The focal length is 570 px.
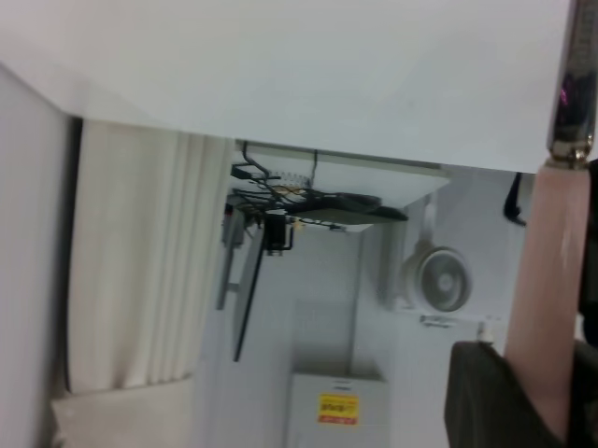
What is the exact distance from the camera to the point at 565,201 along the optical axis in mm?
108

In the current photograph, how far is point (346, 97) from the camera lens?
1.621ft

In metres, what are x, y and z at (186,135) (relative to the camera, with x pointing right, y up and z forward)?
(-0.136, 0.118, 0.720)

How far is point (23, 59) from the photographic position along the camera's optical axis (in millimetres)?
523

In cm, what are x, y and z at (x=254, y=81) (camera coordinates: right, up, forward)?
(-3.4, 12.7, 48.9)

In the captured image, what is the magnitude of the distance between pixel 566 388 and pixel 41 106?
24.52 inches

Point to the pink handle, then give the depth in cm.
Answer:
(547,299), 10.8 cm

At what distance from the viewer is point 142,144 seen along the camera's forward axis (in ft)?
2.27

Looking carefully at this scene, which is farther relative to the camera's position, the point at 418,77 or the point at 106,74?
the point at 106,74

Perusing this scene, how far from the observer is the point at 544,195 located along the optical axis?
0.11 meters

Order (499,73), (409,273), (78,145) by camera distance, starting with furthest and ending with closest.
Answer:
(409,273)
(78,145)
(499,73)

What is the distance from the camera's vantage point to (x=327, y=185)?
128.1 cm

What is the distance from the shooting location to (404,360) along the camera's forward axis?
96.99 inches

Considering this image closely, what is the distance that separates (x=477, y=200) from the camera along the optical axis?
2.31 metres

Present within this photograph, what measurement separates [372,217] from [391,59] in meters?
1.09

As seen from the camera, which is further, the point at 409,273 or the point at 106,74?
the point at 409,273

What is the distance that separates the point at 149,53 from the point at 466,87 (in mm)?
251

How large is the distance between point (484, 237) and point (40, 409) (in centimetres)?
194.9
